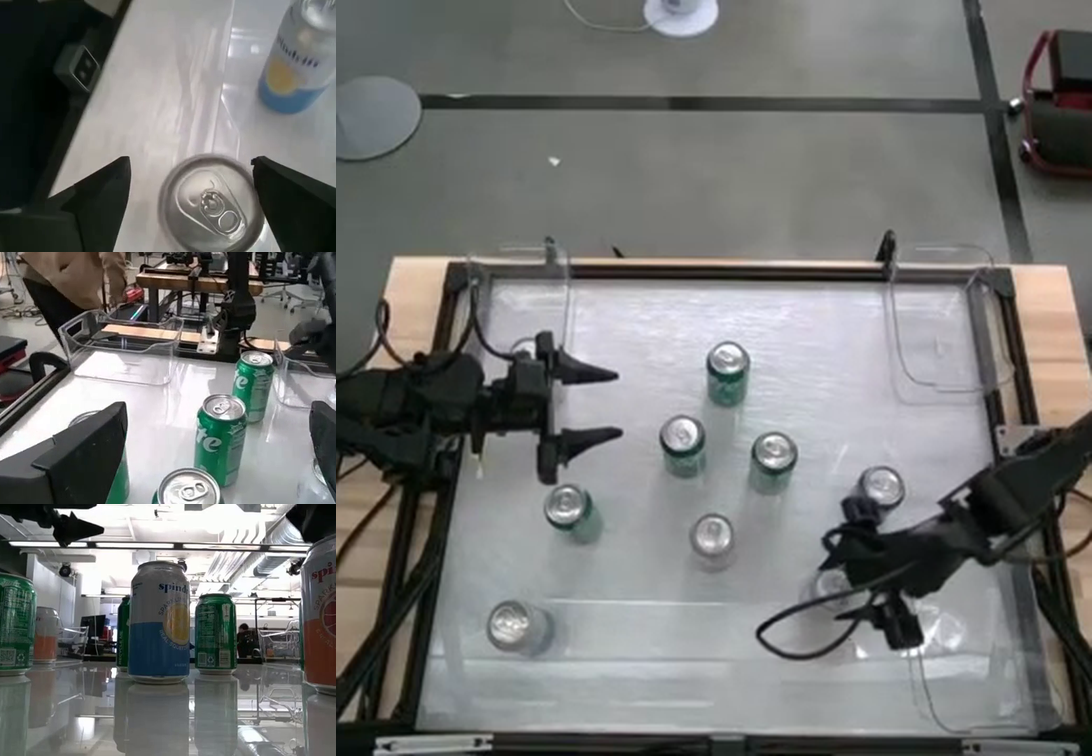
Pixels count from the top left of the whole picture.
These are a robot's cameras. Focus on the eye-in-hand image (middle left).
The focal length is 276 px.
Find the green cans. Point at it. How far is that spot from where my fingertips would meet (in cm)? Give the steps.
Where the fingertips would meet: at (220, 416), depth ≈ 11.0 cm
Green cans: at (220, 436), depth ≈ 33.4 cm
Ahead = object depth - fingertip depth = 33.4 - 11.0 = 22.4 cm
Right of the fingertips ≈ 2.1 cm
Down from the fingertips ≈ 6.3 cm
Straight-line distance = √(ahead² + right² + down²) = √(22.4² + 2.1² + 6.3²) = 23.4 cm
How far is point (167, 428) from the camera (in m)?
0.501
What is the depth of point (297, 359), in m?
0.707
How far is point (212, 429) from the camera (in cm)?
33.4
